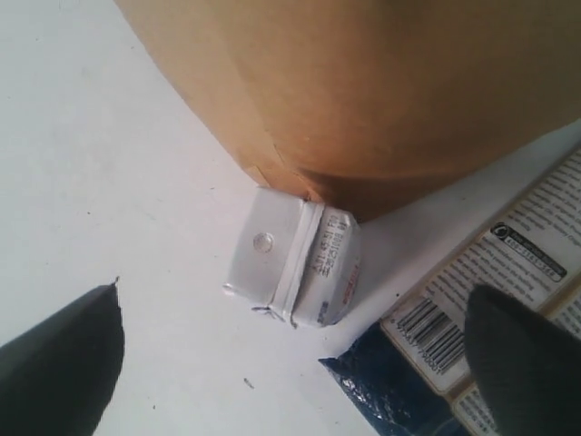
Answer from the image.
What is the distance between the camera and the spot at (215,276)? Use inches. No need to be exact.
11 inches
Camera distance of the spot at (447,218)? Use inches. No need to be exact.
10 inches
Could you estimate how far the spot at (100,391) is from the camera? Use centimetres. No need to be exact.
11 centimetres
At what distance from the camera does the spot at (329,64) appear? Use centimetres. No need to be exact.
10 centimetres
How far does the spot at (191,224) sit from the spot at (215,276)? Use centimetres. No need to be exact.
4 centimetres
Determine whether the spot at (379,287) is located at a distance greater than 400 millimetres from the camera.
no
